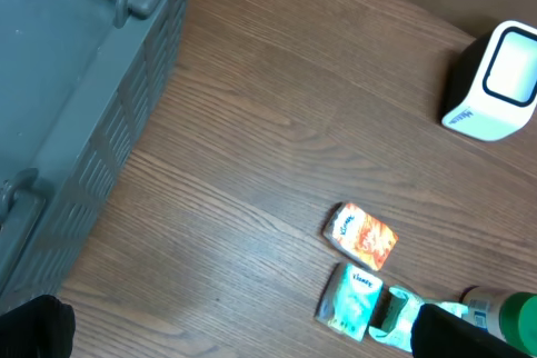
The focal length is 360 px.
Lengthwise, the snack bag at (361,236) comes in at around 7.7 cm.
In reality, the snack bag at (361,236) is 5.3 cm wide.
